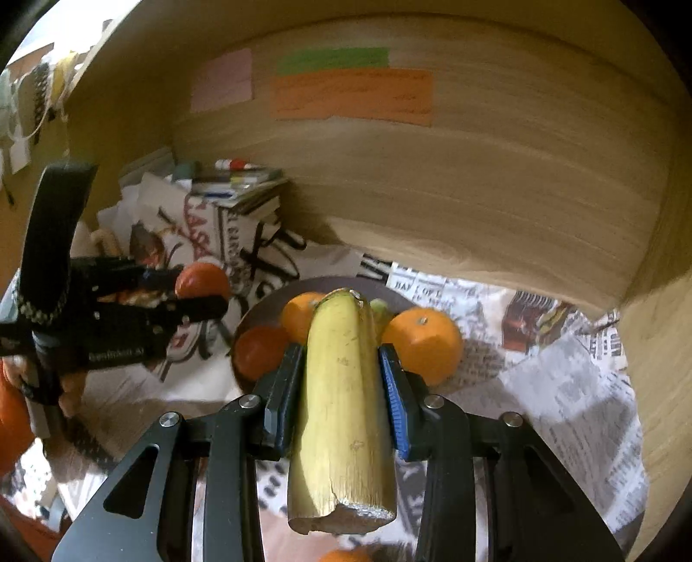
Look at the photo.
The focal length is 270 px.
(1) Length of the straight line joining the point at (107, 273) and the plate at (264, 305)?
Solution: 17.0 centimetres
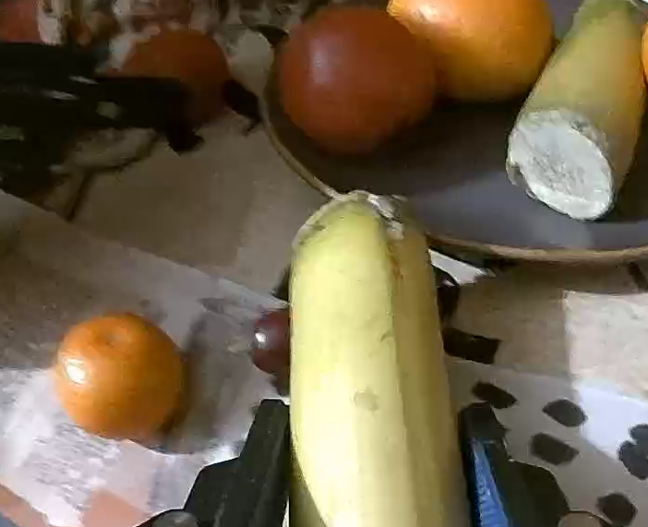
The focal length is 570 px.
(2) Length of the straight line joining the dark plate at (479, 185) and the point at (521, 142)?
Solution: 2.4 centimetres
